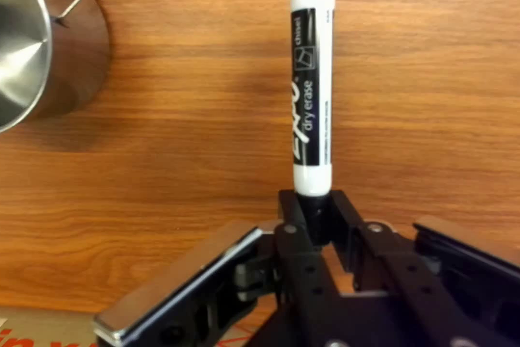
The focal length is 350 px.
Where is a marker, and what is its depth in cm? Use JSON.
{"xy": [311, 164], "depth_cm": 15.3}
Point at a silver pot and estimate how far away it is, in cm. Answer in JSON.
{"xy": [33, 71], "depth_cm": 22.7}
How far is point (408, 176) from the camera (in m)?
0.226
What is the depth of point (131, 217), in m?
0.249
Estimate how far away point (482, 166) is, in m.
0.220
